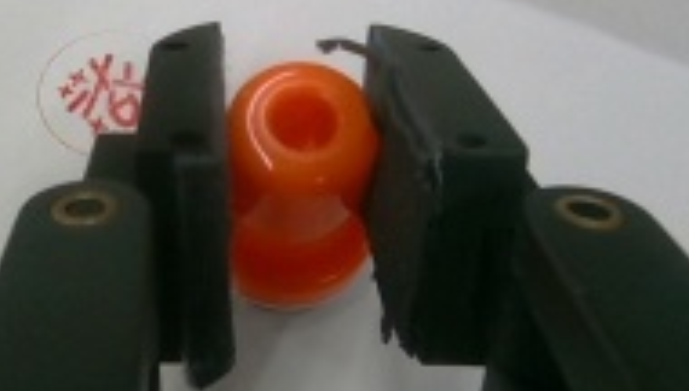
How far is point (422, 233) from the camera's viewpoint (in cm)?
8.3

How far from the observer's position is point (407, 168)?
0.09m

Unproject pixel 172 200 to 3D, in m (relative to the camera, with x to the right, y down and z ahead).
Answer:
(-0.017, 0.001, 0.076)

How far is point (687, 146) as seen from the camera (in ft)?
0.46

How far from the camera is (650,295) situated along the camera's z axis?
0.221ft

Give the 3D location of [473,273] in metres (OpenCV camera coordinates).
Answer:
(0.013, 0.008, 0.085)

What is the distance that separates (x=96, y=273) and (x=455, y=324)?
4.1 centimetres

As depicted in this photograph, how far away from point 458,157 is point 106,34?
74 millimetres

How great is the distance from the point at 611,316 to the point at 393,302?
3.2 cm

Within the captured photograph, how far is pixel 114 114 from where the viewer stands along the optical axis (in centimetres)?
12.2

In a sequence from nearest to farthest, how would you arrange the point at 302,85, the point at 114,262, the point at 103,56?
the point at 114,262, the point at 302,85, the point at 103,56

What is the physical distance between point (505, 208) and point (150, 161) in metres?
0.04

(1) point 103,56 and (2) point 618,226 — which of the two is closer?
(2) point 618,226

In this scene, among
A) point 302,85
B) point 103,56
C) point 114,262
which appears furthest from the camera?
point 103,56

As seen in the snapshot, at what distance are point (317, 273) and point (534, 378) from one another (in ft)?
0.12

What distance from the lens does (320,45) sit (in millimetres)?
133

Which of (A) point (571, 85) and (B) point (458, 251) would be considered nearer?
(B) point (458, 251)

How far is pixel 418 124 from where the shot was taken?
0.09 m

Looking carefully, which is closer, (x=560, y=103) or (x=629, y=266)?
(x=629, y=266)

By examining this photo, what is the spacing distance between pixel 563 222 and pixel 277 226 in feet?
0.12

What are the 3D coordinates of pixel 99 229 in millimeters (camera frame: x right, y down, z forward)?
(-22, 3, 69)

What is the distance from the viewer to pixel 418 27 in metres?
0.14

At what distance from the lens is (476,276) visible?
0.280 ft
